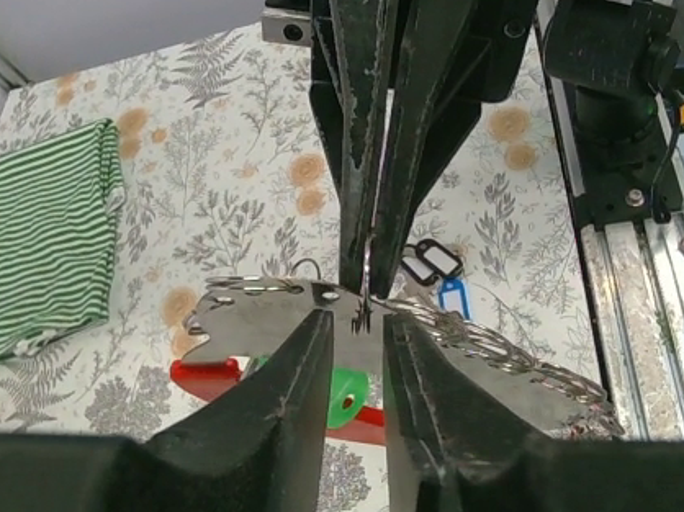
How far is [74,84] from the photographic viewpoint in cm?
85.6

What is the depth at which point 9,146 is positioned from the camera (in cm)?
83.8

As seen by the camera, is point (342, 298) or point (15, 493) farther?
point (342, 298)

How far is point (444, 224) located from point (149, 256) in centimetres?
30.5

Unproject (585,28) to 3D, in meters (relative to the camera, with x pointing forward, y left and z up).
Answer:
(0.432, -0.170, 0.159)

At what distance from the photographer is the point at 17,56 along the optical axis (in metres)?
0.908

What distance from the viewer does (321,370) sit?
0.370ft

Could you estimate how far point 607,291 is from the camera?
48.0cm

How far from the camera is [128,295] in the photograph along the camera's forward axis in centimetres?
64.3

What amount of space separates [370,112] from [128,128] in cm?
69.5

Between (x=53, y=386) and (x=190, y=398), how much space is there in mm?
157

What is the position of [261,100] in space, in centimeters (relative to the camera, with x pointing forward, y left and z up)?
(71.5, 9.0, 17.4)

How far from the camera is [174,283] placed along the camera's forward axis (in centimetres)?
63.0

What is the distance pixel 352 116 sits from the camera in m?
0.139

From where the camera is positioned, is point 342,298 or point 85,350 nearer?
point 342,298

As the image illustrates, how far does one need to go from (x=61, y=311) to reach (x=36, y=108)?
35.5 centimetres

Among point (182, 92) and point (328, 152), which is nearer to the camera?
point (328, 152)

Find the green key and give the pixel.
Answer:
(349, 390)
